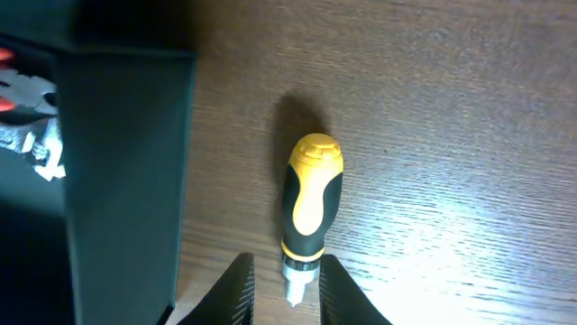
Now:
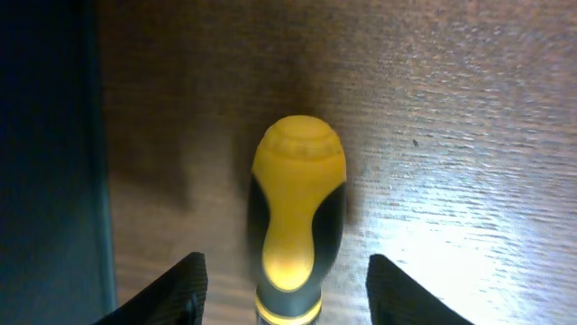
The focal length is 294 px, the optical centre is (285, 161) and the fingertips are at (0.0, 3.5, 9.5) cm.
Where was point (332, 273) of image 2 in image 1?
[331, 233]
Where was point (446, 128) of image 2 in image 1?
[404, 143]
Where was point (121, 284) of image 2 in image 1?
[185, 239]
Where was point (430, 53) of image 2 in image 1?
[395, 99]
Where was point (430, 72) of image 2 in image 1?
[394, 110]
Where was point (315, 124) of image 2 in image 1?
[327, 139]
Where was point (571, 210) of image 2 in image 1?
[478, 196]
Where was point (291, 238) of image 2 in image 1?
[311, 203]
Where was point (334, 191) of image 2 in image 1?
[336, 178]
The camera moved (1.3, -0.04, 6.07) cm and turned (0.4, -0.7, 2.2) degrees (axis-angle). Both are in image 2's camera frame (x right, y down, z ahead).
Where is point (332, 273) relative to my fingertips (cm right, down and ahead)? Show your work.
Same point in image 1: (331, 233)
Lens distortion: small
With the camera's turn undone = (331, 233) rotated by (-0.4, 0.7, -2.2) degrees = (338, 233)
Parallax in y = 233 - 273 = -40 px
Pixels from centre = 233 - 161 = 72 px
Depth = (focal length * move down - pixels from centre * move ahead) / parallax = (294 * (-0.04) - 72 * 6.07) / (-40) = (-11.76 - 437.04) / (-40) = -448.8 / (-40) = 11.2 cm
Right of the camera = (x - centre x) * depth / focal length = (332 - 285) * 11.2 / 294 = 1.8 cm
Down from the camera = (y - centre y) * depth / focal length = (273 - 161) * 11.2 / 294 = 4.3 cm
Offset = (right, down, depth) - fingertips = (1.8, 4.3, 11.2) - (0.0, 3.5, 9.5) = (1.8, 0.8, 1.7) cm
Would closing now pinch that exact spot? maybe
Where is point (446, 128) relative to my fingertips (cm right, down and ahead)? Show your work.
Same point in image 1: (404, 143)
Lens distortion: small
With the camera's turn undone = (404, 143) rotated by (-0.4, 0.7, -2.2) degrees = (407, 140)
Parallax in x = 407 - 446 = -39 px
Pixels from centre = 407 - 285 = 122 px
Depth = (focal length * move right - pixels from centre * move ahead) / parallax = (294 * 1.3 - 122 * 6.07) / (-39) = (382.2 - 740.54) / (-39) = -358.34 / (-39) = 9.2 cm
Right of the camera = (x - centre x) * depth / focal length = (446 - 285) * 9.2 / 294 = 5.0 cm
Down from the camera = (y - centre y) * depth / focal length = (128 - 161) * 9.2 / 294 = -1.0 cm
Offset = (right, down, depth) - fingertips = (5.0, -1.0, 9.2) - (0.0, 3.5, 9.5) = (5.0, -4.5, -0.3) cm
Would closing now pinch that exact spot? no
